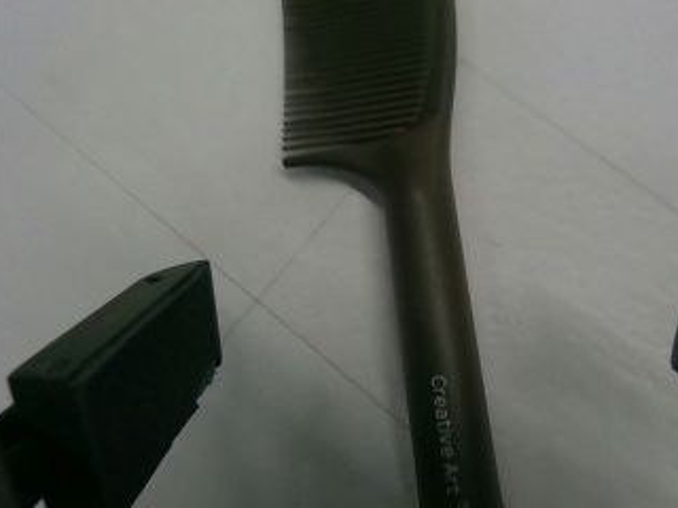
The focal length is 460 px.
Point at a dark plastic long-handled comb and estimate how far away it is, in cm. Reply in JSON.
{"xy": [369, 47], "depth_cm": 13.9}
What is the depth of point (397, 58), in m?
0.14
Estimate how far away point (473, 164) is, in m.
0.14
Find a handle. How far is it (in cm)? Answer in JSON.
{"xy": [441, 363], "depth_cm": 11.3}
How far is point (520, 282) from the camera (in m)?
0.13
